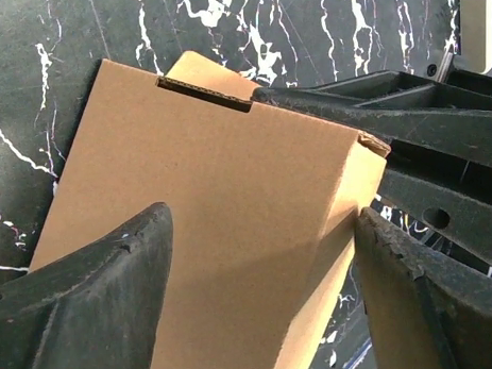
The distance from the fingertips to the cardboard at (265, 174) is 1.2 centimeters.
